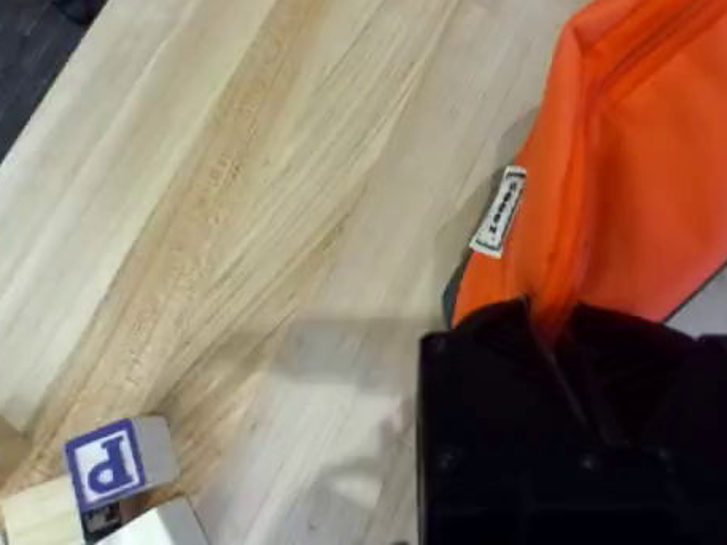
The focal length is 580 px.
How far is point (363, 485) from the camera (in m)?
0.26
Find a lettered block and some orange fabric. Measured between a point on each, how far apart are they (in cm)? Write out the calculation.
Lettered block: pixel (120, 458), depth ≈ 23.5 cm
Orange fabric: pixel (724, 73), depth ≈ 20.5 cm
Difference in the image plane ≈ 27.1 cm
Depth difference = 23.5 - 20.5 = 3.0 cm
Straight-line distance = √(difference in the image plane² + depth difference²) = √(27.1² + 3.0²) = 27.3 cm
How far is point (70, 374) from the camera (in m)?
0.27
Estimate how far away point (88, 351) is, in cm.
27.6
